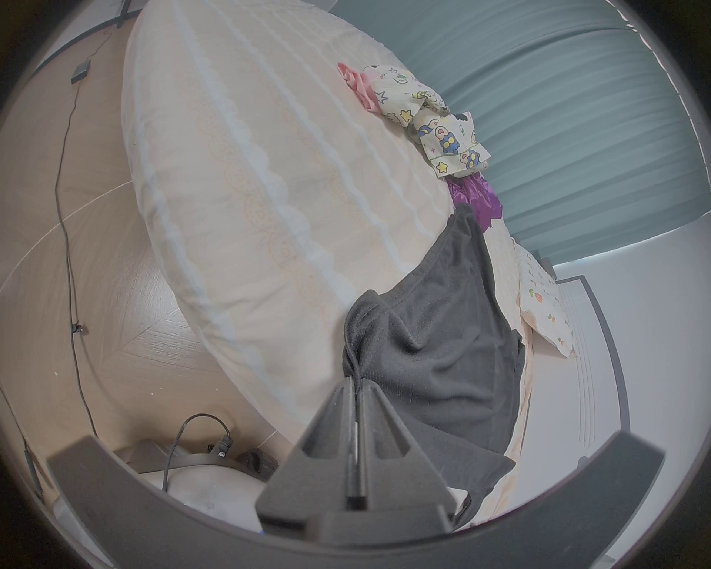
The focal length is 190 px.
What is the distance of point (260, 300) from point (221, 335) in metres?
0.04

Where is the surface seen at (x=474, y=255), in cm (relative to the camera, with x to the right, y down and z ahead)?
(21.2, -5.2, 30.5)

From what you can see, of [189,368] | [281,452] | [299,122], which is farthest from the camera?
[281,452]

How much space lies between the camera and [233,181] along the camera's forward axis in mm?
99

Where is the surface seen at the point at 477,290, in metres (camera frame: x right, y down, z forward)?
(0.210, 0.011, 0.296)

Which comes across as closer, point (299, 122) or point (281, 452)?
point (299, 122)

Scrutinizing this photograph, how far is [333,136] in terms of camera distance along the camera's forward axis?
0.546 ft

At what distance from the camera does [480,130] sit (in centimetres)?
100.2

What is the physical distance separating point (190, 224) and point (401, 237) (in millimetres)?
180

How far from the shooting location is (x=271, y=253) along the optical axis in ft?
0.35

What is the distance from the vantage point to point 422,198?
0.25 m

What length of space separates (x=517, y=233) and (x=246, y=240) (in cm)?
186.7

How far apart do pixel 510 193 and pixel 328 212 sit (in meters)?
1.69

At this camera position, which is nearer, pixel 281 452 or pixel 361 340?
pixel 361 340

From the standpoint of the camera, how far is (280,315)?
106 mm

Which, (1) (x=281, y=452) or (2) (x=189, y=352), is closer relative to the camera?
(2) (x=189, y=352)

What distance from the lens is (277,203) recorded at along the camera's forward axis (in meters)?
0.12

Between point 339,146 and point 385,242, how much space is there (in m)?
0.11

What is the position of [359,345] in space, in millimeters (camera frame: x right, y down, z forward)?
(3, 38, 116)

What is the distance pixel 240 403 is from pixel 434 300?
511 millimetres

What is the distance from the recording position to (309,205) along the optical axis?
0.13 metres

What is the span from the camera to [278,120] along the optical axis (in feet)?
0.42

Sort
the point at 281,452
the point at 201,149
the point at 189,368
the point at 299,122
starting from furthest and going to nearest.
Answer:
1. the point at 281,452
2. the point at 189,368
3. the point at 299,122
4. the point at 201,149
